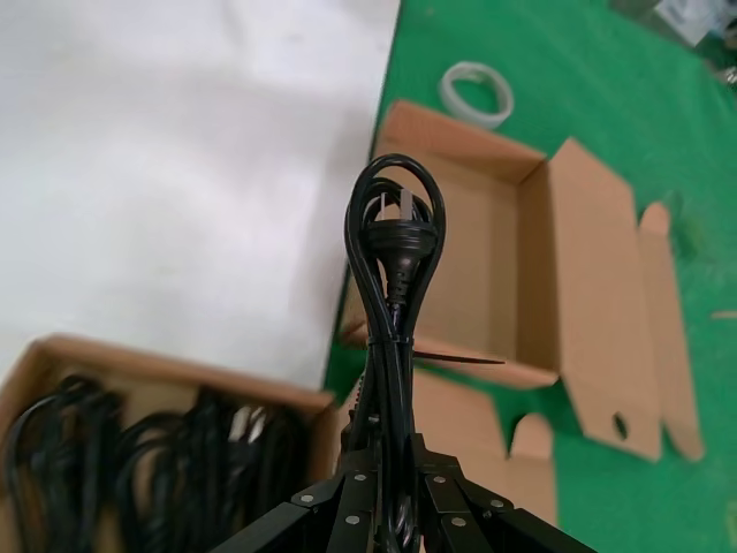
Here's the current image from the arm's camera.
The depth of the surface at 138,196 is 14.5 in.
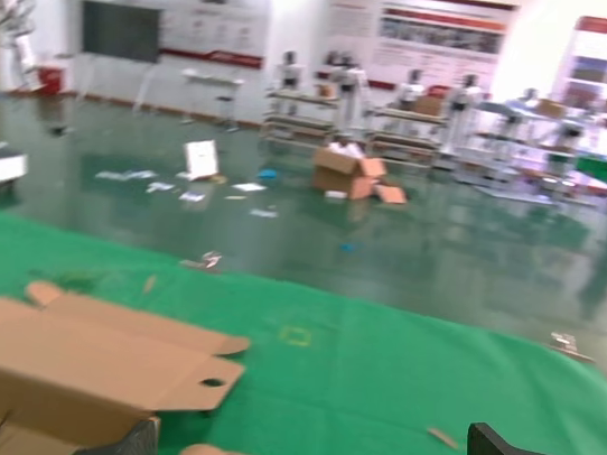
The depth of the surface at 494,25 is 210.7 in.
